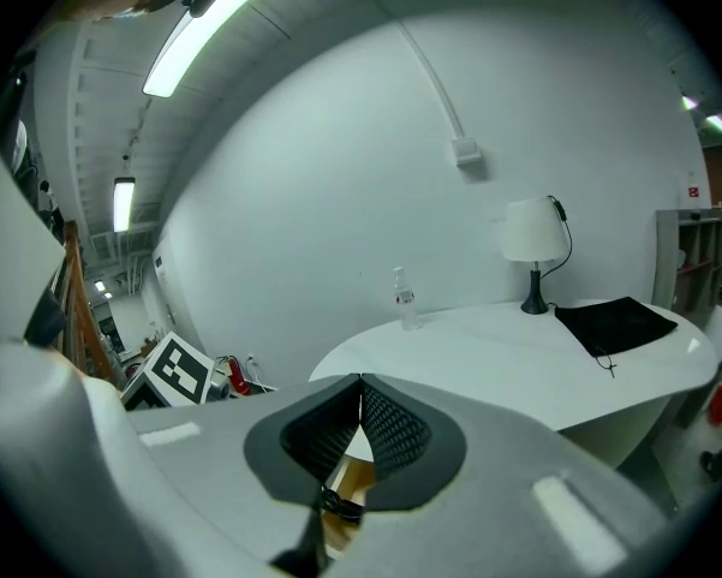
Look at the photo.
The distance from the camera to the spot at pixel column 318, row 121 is 65.4 cm.
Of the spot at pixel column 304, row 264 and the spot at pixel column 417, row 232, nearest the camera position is the spot at pixel column 417, row 232.
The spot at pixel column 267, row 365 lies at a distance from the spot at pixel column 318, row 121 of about 169.1 cm.
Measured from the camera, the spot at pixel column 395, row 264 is 73.2 cm away.
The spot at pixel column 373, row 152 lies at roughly 62.5 cm from the camera.
